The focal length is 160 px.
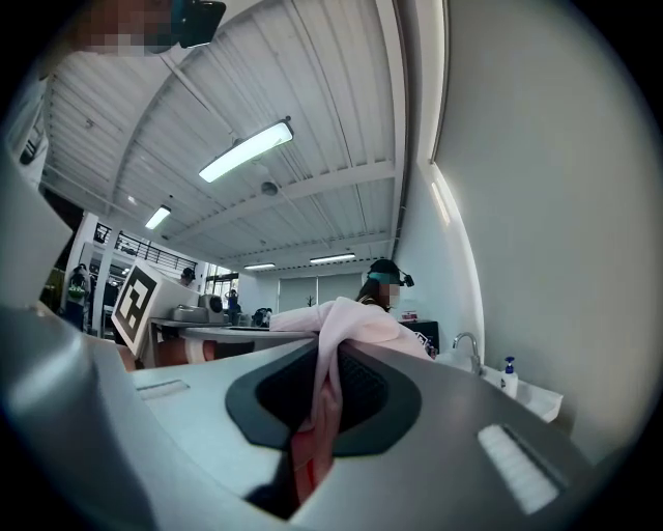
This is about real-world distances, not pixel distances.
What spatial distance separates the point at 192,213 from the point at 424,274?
421.8 centimetres

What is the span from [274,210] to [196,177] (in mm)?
1394

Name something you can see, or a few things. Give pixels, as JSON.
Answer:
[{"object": "cloth", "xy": [323, 399]}, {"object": "tap", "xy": [476, 362]}]

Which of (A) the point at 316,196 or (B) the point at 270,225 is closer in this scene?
(A) the point at 316,196

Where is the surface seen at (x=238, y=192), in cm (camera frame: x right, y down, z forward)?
(-143.8, -110.8, 219.4)

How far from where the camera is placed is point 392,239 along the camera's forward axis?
3.414 meters

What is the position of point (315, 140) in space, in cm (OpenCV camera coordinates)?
(-14.9, -135.6, 150.1)

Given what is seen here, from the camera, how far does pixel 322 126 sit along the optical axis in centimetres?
133.7

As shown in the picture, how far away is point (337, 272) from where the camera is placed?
173.11 inches

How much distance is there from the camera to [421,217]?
68.05 inches

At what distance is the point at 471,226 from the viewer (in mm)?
901

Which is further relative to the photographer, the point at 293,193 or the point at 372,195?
the point at 372,195

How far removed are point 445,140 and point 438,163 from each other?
0.274 metres

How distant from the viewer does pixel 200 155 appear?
1431 mm

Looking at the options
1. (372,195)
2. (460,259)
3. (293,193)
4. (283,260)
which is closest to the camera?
(460,259)

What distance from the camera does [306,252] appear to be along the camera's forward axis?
4132 mm

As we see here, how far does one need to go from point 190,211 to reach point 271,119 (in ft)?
8.390

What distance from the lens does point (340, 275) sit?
4.460 metres
